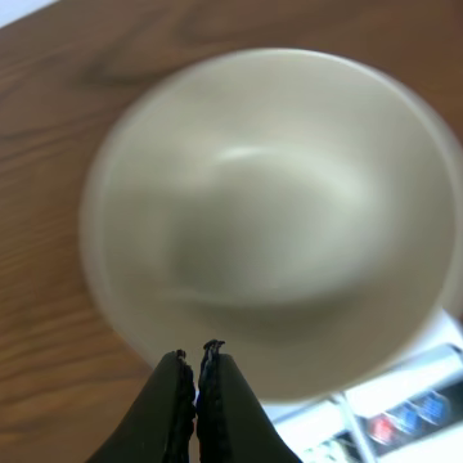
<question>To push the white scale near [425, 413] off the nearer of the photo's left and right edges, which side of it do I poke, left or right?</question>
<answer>left</answer>
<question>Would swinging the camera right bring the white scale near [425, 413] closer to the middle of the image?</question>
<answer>yes</answer>
